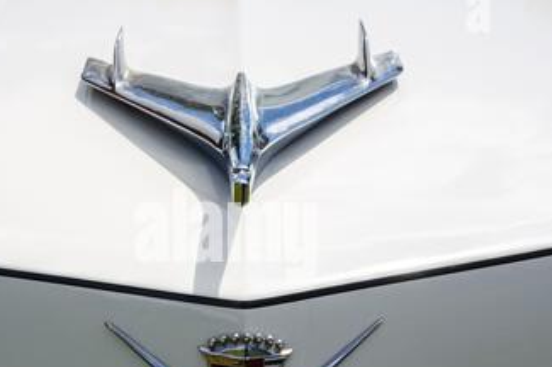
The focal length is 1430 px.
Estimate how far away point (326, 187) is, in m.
1.657
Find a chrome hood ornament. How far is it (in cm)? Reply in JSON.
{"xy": [243, 106], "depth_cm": 168.9}
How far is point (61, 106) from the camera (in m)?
1.758
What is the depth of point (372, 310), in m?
1.610
